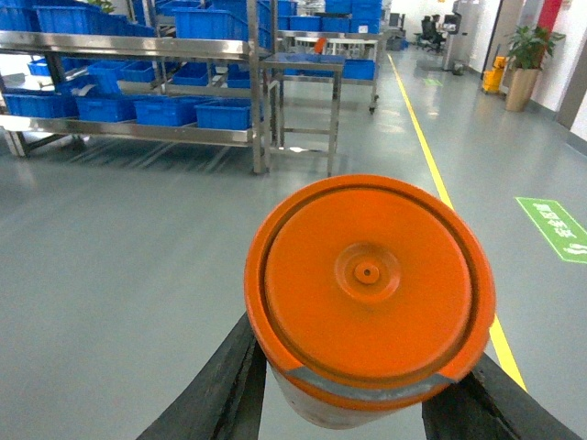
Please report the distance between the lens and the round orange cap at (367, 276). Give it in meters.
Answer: 0.065
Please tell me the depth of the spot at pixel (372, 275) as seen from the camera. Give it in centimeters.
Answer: 6.5
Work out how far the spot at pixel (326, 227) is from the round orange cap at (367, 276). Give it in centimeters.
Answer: 1.1
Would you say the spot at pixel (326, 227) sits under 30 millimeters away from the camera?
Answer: no
